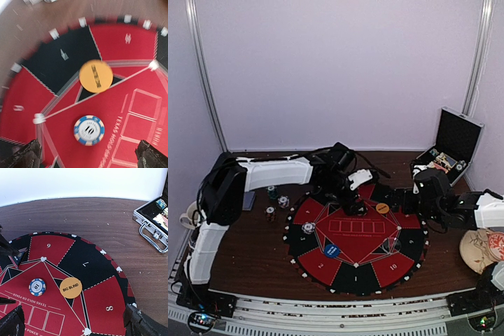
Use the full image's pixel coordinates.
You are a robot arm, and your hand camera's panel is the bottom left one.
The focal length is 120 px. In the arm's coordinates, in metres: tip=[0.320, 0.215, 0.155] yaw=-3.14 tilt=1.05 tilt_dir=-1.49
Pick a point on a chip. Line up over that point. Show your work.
Chip: at (37, 287)
Where the gripper would land: (86, 320)
Offset right in the picture ≈ -0.105 m
Offset up in the picture ≈ 0.073 m
Picture right, in the arm's axes = (cos(yaw), sin(yaw)) = (cos(-3.14), sin(-3.14)) = (-1.000, -0.002)
Picture up, in the arm's axes = (-sin(yaw), cos(yaw)) = (0.002, -1.000)
Move = offset right × picture right + offset up × picture up = -0.105 × (-1.000, -0.002) + 0.073 × (0.002, -1.000) = (0.105, -0.073) m
Goal = tip + move = (0.320, 0.215) + (0.105, -0.073) = (0.425, 0.142) m
Distance to move = √(0.105² + (-0.073)²) = 0.128 m
Already lined up (within 0.02 m)? 0.128 ≥ 0.02, so no
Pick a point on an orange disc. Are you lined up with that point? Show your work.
Orange disc: at (70, 287)
Where the gripper would land: (86, 320)
Offset right in the picture ≈ -0.029 m
Offset up in the picture ≈ 0.071 m
Picture right, in the arm's axes = (cos(yaw), sin(yaw)) = (cos(-3.14), sin(-3.14)) = (-1.000, -0.002)
Picture up, in the arm's axes = (-sin(yaw), cos(yaw)) = (0.002, -1.000)
Move = offset right × picture right + offset up × picture up = -0.029 × (-1.000, -0.002) + 0.071 × (0.002, -1.000) = (0.029, -0.071) m
Goal = tip + move = (0.320, 0.215) + (0.029, -0.071) = (0.349, 0.144) m
Distance to move = √(0.029² + (-0.071)²) = 0.077 m
Lined up (within 0.02 m)? 0.077 ≥ 0.02, so no
